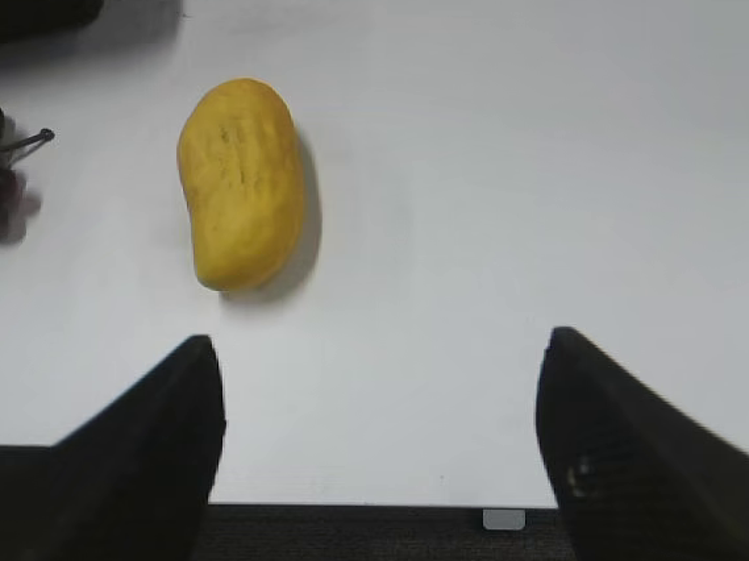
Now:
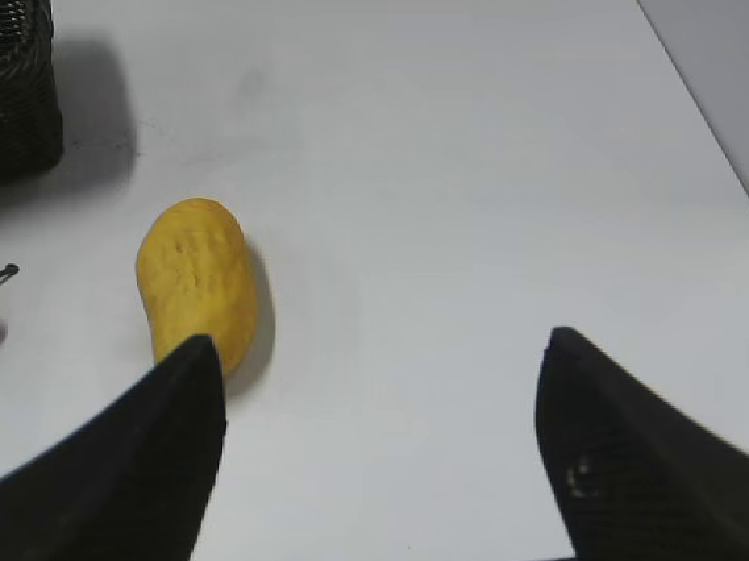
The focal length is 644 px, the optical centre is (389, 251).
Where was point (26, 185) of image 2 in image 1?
[63, 39]
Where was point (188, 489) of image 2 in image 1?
on the gripper
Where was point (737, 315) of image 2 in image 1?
out of view
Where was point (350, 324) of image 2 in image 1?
[402, 237]
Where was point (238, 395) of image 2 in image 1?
[278, 300]
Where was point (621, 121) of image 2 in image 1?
[738, 31]
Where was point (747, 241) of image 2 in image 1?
out of view
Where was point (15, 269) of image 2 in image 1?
[50, 135]
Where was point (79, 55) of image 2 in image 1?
out of view
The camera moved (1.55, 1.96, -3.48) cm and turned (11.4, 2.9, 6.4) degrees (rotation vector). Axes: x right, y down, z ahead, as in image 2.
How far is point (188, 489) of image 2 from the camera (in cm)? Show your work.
Same point in image 1: it moves with the camera, so can't triangulate
Depth by eye ≈ 10.3 cm
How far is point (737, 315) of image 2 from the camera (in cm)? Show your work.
Same point in image 1: out of view, so can't triangulate
Depth by eye ≈ 38.2 cm
